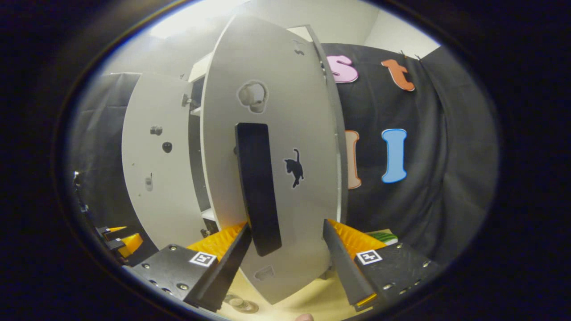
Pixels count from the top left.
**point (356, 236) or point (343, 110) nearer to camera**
point (356, 236)

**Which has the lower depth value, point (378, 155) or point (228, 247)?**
point (228, 247)

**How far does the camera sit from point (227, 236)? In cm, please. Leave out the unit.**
10.4

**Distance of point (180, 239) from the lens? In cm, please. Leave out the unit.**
32.6

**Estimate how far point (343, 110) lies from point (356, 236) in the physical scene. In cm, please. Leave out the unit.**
64.0

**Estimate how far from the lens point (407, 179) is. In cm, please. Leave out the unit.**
53.6

